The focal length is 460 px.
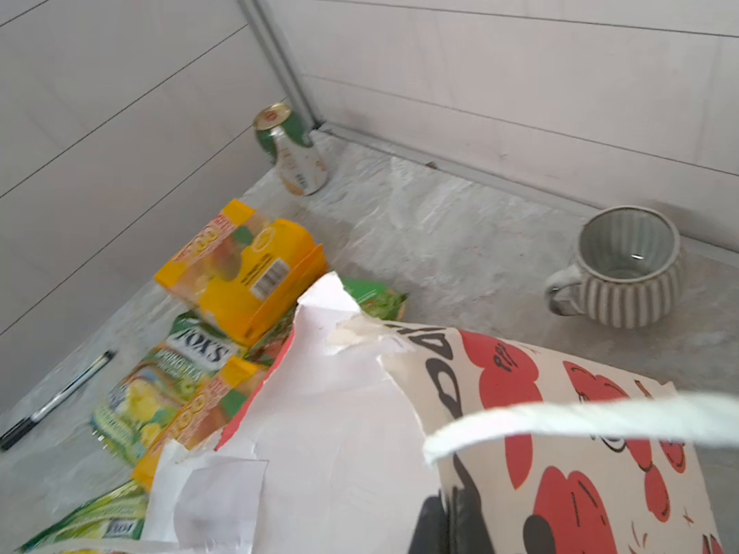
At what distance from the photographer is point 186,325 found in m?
0.593

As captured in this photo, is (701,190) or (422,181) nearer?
(701,190)

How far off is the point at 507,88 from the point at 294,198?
354mm

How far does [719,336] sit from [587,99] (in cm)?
24.8

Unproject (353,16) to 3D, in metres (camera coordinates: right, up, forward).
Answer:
(-0.017, 0.320, 0.605)

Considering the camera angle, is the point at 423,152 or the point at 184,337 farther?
the point at 423,152

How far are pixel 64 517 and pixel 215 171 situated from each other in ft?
1.543

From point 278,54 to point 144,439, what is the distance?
0.563 m

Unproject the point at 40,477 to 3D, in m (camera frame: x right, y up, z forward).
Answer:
(-0.350, -0.202, 0.587)

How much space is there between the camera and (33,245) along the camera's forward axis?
0.690 meters

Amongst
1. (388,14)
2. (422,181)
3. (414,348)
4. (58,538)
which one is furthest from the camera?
(422,181)

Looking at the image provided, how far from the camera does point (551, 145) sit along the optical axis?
0.512 metres

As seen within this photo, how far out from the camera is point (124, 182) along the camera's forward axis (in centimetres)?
72.8

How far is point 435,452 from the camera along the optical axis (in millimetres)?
102

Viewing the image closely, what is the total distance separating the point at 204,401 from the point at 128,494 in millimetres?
120

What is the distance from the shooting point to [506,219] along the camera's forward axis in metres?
0.538

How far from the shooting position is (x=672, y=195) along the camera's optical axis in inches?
17.27

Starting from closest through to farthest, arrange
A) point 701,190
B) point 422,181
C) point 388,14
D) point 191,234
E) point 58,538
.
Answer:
point 701,190 → point 58,538 → point 388,14 → point 422,181 → point 191,234

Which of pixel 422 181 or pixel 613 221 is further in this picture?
pixel 422 181

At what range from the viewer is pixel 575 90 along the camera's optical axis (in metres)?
0.439

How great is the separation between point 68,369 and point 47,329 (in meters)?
0.100

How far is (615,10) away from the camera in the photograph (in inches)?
14.00

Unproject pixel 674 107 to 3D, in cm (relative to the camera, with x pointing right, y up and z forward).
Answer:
(27.9, 14.4, 37.5)
